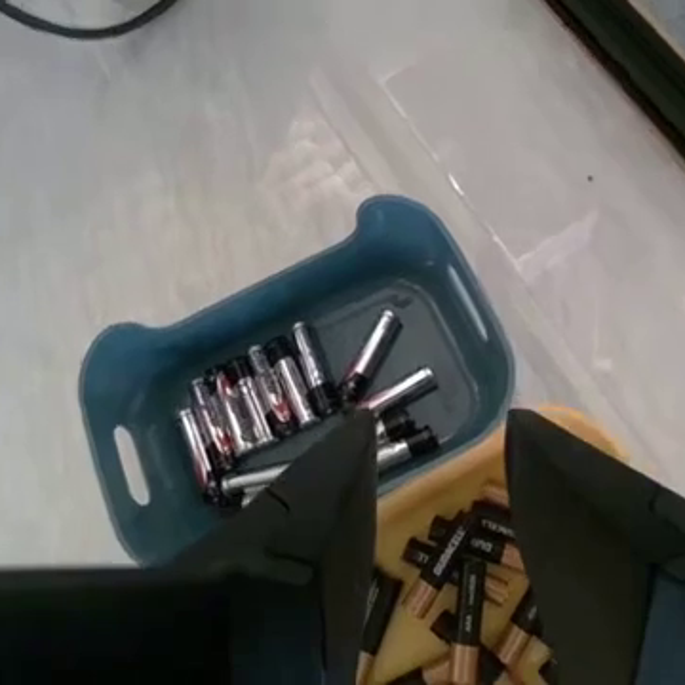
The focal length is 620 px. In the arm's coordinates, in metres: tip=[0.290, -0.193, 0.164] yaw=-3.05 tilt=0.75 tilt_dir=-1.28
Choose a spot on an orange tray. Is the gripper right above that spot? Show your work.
Orange tray: at (467, 571)
Where the gripper would land: (477, 521)
Gap right in the image ~ -0.006 m
Gap up in the image ~ -0.019 m
Image right, in the arm's axes = (cos(yaw), sin(yaw)) = (cos(-3.05), sin(-3.05)) = (-0.996, -0.091)
Image up, in the arm's axes = (-sin(yaw), cos(yaw)) = (0.091, -0.996)
Move = gap right * image right + gap up * image up = -0.006 * (-0.996, -0.091) + (-0.019) * (0.091, -0.996) = (0.004, 0.019) m
New position = tip + move = (0.290, -0.193) + (0.004, 0.019) = (0.294, -0.174) m
Distance to move = sqrt(0.004**2 + 0.019**2) = 0.019 m
Lined up (within 0.02 m)? 0.019 < 0.02, so yes
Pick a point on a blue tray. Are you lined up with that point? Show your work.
Blue tray: at (292, 410)
Where the gripper would land: (477, 521)
Gap right in the image ~ -0.079 m
Gap up in the image ~ 0.049 m
Image right, in the arm's axes = (cos(yaw), sin(yaw)) = (cos(-3.05), sin(-3.05)) = (-0.996, -0.091)
Image up, in the arm's axes = (-sin(yaw), cos(yaw)) = (0.091, -0.996)
Move = gap right * image right + gap up * image up = -0.079 * (-0.996, -0.091) + 0.049 * (0.091, -0.996) = (0.083, -0.042) m
New position = tip + move = (0.290, -0.193) + (0.083, -0.042) = (0.373, -0.235) m
Distance to move = sqrt(0.083**2 + (-0.042)**2) = 0.093 m
Lined up (within 0.02 m)? 0.093 >= 0.02, so no
